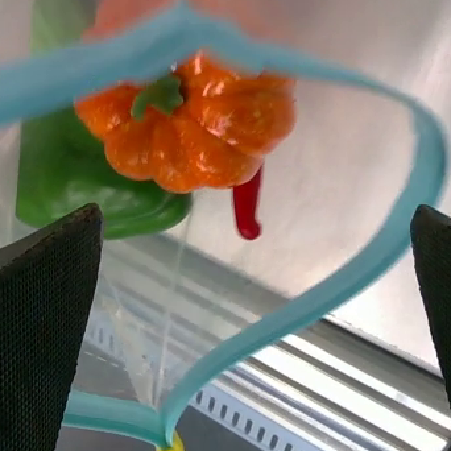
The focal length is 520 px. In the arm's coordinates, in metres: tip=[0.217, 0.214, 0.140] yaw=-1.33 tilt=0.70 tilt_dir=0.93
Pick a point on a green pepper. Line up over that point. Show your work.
Green pepper: at (65, 172)
Going straight down, the gripper lands at: (377, 120)
Error right in the picture ≈ -0.137 m
Error up in the picture ≈ -0.025 m
Picture right, in the arm's axes = (cos(yaw), sin(yaw)) = (cos(-1.33), sin(-1.33)) = (0.238, -0.971)
Picture up, in the arm's axes = (-sin(yaw), cos(yaw)) = (0.971, 0.238)
Move = error right × picture right + error up × picture up = -0.137 × (0.238, -0.971) + (-0.025) × (0.971, 0.238) = (-0.057, 0.127) m
New position = tip + move = (0.217, 0.214) + (-0.057, 0.127) = (0.160, 0.341) m
Length of the move = √((-0.057)² + 0.127²) = 0.139 m
Lined up already (within 0.02 m)? 0.139 ≥ 0.02, so no
